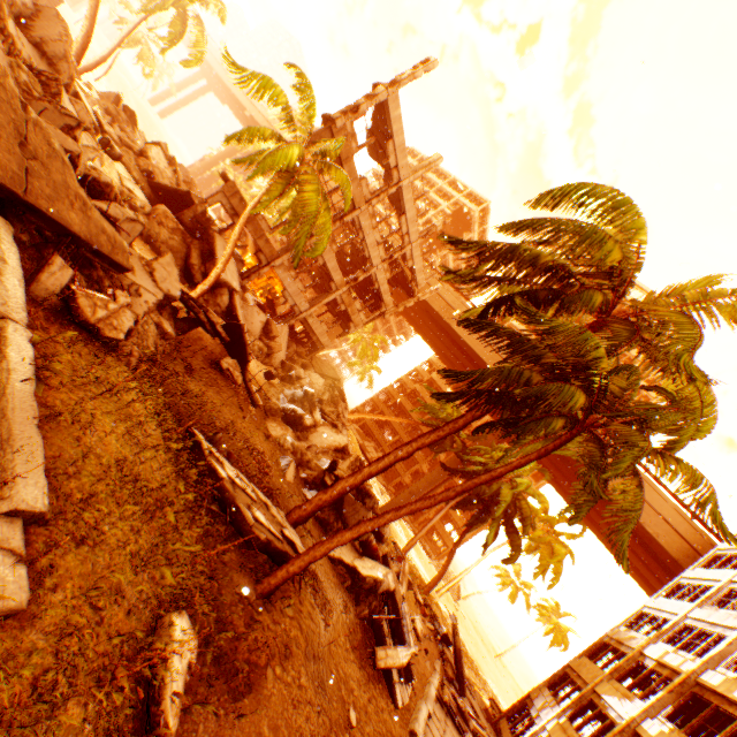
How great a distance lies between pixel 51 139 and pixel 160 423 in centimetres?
544

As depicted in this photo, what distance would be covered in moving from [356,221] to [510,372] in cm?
1845

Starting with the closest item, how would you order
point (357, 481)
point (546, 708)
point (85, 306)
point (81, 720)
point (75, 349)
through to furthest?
point (81, 720)
point (75, 349)
point (85, 306)
point (357, 481)
point (546, 708)

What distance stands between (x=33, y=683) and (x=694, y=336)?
9.67m

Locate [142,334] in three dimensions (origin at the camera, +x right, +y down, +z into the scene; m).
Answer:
(-5.78, -0.87, 9.41)

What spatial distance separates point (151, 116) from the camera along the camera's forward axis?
69312 millimetres

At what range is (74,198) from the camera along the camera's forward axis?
6816mm

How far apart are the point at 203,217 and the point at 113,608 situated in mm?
23036

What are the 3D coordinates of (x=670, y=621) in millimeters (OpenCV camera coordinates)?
(15547, 13001, 18953)

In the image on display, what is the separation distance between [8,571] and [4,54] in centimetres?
982

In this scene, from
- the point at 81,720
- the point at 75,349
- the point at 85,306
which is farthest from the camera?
the point at 85,306

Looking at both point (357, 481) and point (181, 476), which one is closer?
point (181, 476)

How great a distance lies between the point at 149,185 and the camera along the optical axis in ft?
62.4

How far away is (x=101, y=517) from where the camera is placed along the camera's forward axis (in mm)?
3938

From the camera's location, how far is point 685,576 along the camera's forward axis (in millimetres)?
22766

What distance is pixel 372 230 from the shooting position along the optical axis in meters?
23.7

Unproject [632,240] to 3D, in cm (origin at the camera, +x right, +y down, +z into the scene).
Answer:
(557, -271, 777)

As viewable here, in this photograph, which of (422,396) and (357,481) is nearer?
(357,481)

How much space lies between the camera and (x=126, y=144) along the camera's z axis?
19.4 metres

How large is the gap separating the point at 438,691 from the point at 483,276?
16.3 meters

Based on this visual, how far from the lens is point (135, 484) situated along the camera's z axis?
4949mm

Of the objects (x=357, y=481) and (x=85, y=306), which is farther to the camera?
(x=357, y=481)

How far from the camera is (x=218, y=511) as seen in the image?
697 cm
